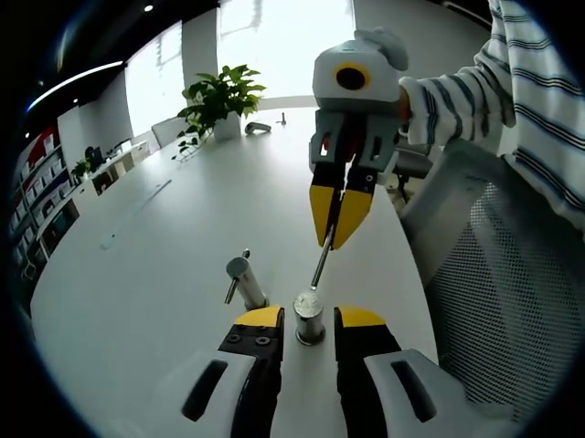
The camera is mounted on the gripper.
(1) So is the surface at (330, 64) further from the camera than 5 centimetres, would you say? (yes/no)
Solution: yes
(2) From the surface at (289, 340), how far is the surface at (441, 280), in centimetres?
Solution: approx. 20.6 centimetres
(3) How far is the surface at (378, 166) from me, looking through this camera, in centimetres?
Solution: approx. 14.3 centimetres
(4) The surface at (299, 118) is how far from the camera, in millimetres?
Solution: approx. 1101 millimetres
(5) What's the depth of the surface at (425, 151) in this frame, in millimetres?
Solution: approx. 1456 millimetres
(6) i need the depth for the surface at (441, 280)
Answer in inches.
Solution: approx. 8.2 inches
